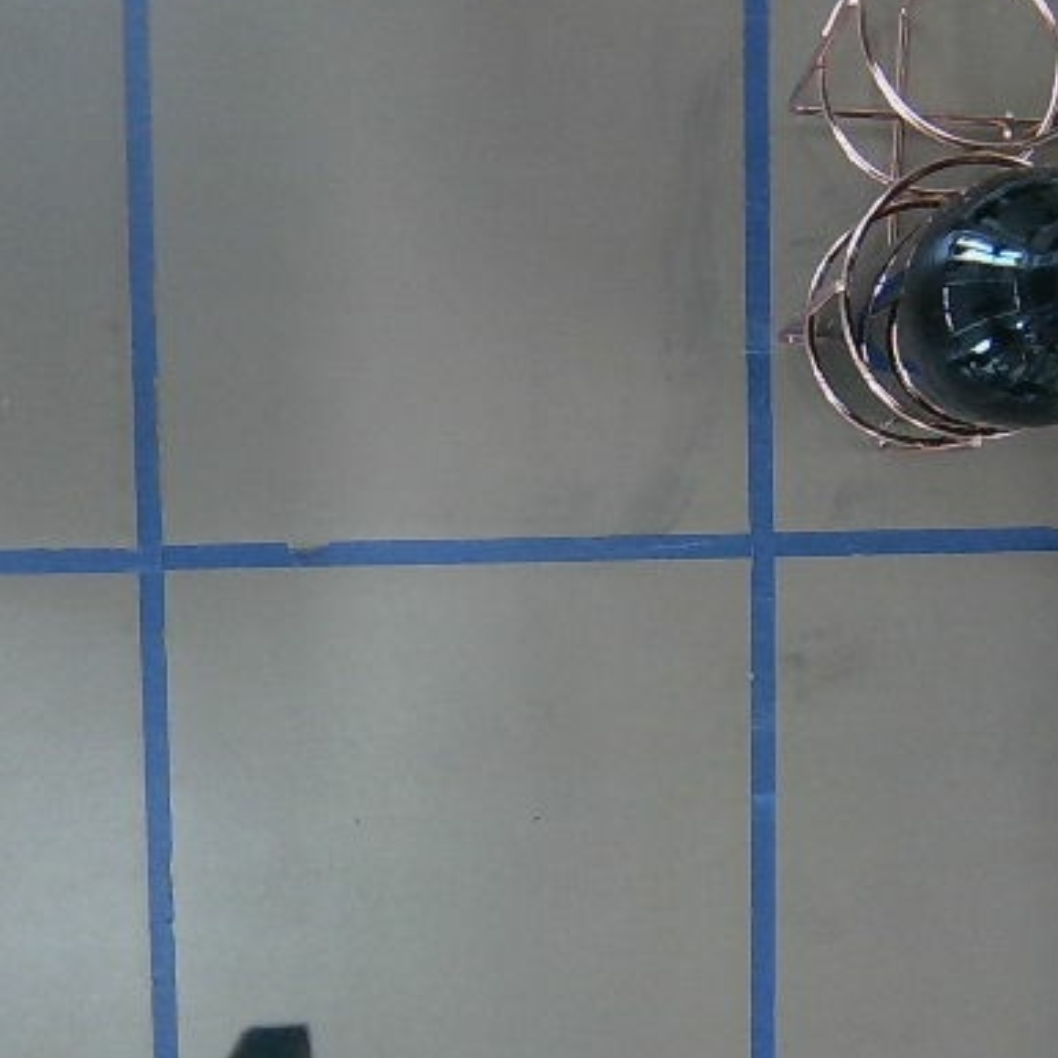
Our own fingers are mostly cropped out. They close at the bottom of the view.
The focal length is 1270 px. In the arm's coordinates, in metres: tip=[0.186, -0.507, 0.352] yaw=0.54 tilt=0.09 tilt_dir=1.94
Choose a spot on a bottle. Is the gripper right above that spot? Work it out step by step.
Bottle: at (1026, 297)
Spot straight below the gripper: (618, 718)
Error right in the image ≈ 0.104 m
Error up in the image ≈ 0.131 m
Image right, in the arm's axes = (cos(yaw), sin(yaw)) = (cos(0.54), sin(0.54)) = (0.858, 0.514)
Image up, in the arm's axes = (-sin(yaw), cos(yaw)) = (-0.514, 0.858)
Move = error right × image right + error up × image up = 0.104 × (0.858, 0.514) + 0.131 × (-0.514, 0.858) = (0.022, 0.166) m
Target = tip + move = (0.186, -0.507) + (0.022, 0.166) = (0.208, -0.341) m
Distance to move = √(0.022² + 0.166²) = 0.167 m
Lined up (within 0.02 m)? 0.167 ≥ 0.02, so no
